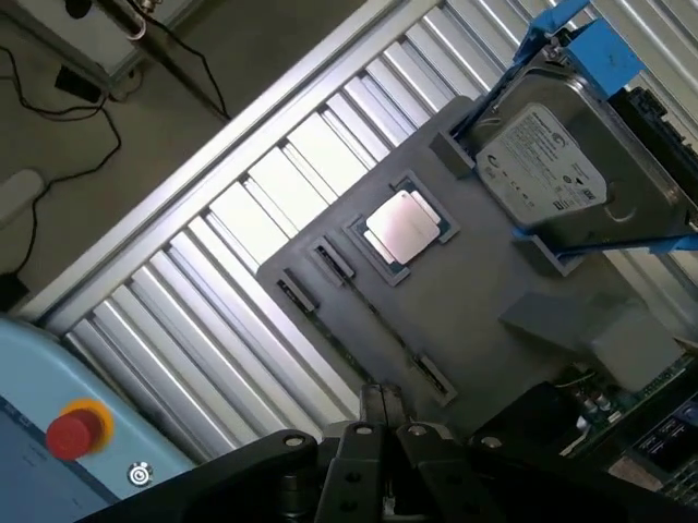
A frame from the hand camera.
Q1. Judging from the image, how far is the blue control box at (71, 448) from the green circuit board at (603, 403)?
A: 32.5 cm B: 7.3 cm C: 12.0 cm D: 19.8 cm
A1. A

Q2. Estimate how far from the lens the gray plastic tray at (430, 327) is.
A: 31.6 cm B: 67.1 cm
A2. A

